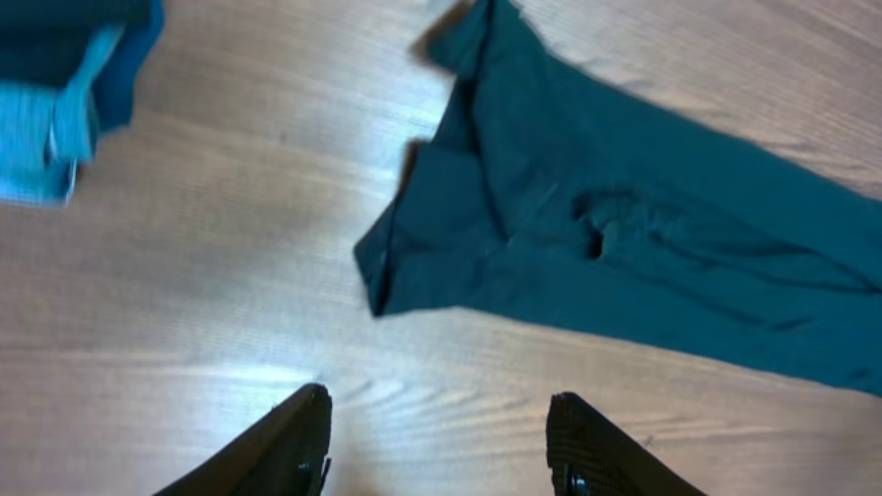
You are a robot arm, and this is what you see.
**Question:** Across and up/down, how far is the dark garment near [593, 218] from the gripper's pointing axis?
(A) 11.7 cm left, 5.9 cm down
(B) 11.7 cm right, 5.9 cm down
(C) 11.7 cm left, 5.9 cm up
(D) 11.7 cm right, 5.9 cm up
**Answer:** B

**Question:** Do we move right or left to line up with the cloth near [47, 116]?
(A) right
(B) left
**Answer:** B

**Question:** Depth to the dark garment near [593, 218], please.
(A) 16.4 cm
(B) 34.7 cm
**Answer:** B

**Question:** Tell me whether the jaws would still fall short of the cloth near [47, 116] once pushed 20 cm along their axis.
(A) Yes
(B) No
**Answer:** B

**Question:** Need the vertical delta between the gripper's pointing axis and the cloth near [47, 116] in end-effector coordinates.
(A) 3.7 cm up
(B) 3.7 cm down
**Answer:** A

